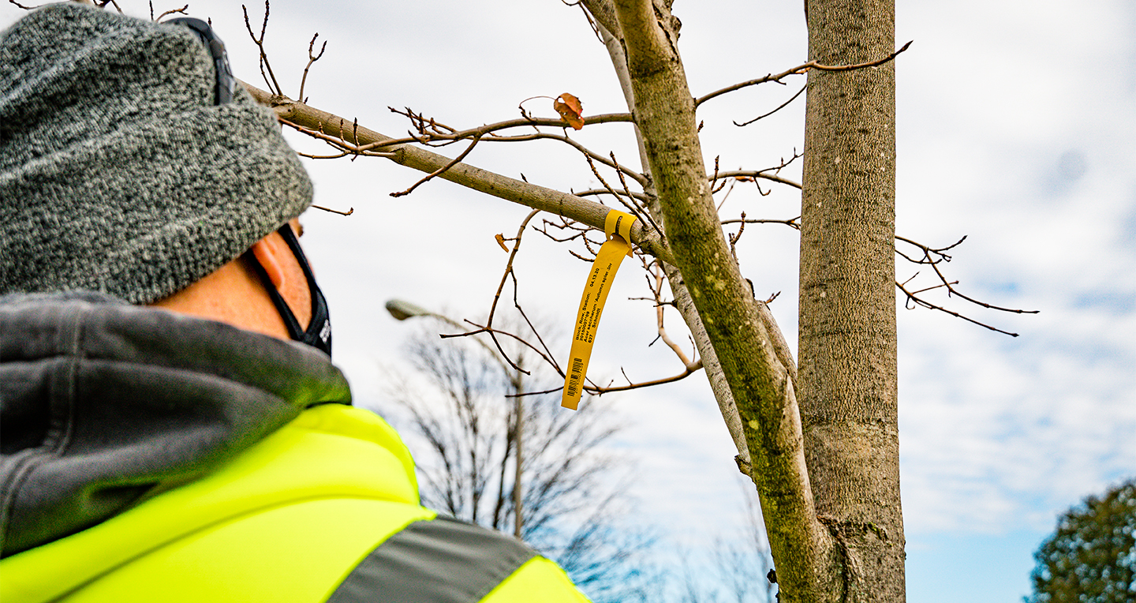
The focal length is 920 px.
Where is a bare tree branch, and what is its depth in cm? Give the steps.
Location: (467, 174)
Endpoints: (242, 82), (671, 256)
Span in the image = √((671 − 242)² + (256 − 82)²) = 463 px
Physical span ≈ 51.5 cm
Distance from the camera = focal length × physical span / span in the image = 920 × 51.5 / 463 = 102.3 cm
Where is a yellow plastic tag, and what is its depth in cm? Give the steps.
Location: (596, 300)
Endpoints: (565, 406), (622, 211)
Span in the image = √((622 − 565)² + (406 − 211)²) = 203 px
Physical span ≈ 19.2 cm
Distance from the camera = focal length × physical span / span in the image = 920 × 19.2 / 203 = 87.0 cm
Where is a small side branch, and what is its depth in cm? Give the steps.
Location: (799, 72)
Endpoints: (694, 99), (910, 44)
Span in the image = √((910 − 694)² + (99 − 44)²) = 223 px
Physical span ≈ 18.8 cm
Distance from the camera = focal length × physical span / span in the image = 920 × 18.8 / 223 = 77.6 cm
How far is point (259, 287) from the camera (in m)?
0.494
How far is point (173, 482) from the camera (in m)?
0.400
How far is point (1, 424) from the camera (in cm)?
39.0
